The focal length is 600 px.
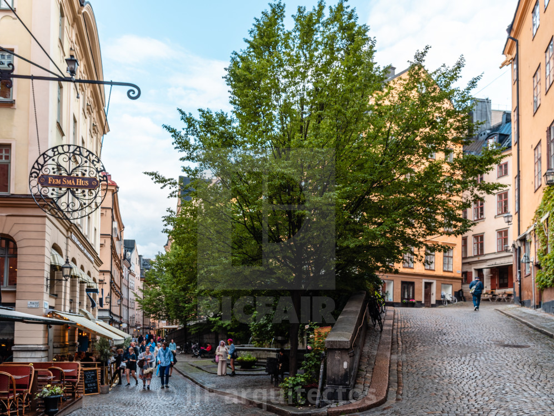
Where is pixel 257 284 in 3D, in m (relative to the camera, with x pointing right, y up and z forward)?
(-0.53, -2.08, 16.37)

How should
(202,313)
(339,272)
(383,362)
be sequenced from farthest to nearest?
(202,313)
(339,272)
(383,362)

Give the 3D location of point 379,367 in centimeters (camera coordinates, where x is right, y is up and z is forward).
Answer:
(237, -368, 1386)

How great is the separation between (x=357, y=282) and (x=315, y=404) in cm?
632

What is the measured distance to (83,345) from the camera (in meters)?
28.3

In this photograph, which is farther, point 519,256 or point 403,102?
point 519,256

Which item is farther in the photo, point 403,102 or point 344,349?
point 403,102

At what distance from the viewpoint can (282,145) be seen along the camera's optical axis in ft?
50.6

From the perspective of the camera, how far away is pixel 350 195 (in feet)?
49.3

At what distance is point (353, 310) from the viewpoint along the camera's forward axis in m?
16.1

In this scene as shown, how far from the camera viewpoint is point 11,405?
12213 mm

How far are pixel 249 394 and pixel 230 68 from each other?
350 inches

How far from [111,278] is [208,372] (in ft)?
95.7

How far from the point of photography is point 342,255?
52.2ft

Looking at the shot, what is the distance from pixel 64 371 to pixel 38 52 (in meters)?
11.5

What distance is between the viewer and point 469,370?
13.5 m

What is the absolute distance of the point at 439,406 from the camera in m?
10.6

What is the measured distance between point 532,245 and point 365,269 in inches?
589

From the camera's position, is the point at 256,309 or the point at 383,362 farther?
the point at 256,309

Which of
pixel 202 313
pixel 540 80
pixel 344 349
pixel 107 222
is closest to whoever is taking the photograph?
pixel 344 349

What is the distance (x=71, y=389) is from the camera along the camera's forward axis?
16282mm

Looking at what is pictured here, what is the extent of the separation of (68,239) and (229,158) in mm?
12345

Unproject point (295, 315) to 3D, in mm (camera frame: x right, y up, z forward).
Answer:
(503, -2935, 16480)
